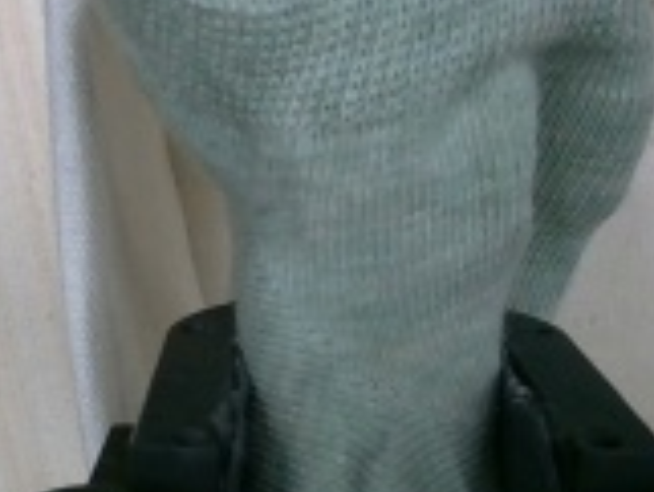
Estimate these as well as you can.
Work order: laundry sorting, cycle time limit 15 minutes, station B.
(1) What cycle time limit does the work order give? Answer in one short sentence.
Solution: The cycle time limit is 15 minutes.
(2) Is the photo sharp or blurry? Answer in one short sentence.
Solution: The photo is rather soft and blurry, with little fine detail.
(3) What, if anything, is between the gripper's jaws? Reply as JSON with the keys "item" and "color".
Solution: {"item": "knitted fabric", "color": "grey-green"}
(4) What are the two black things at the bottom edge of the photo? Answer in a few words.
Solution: The gripper's jaws
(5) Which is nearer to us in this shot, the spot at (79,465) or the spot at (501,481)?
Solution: The spot at (501,481).
